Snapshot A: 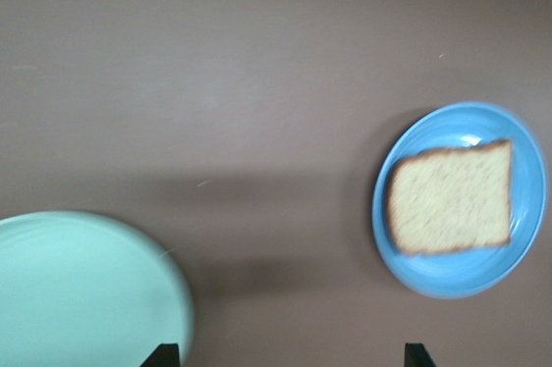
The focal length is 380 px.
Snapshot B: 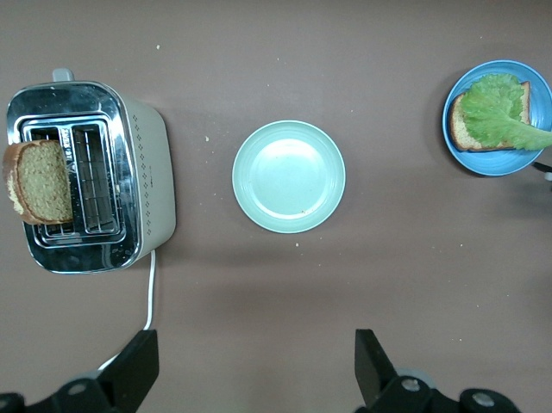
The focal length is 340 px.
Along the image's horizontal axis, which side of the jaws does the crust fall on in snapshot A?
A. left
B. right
B.
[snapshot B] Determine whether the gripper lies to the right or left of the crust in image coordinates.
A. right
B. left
A.
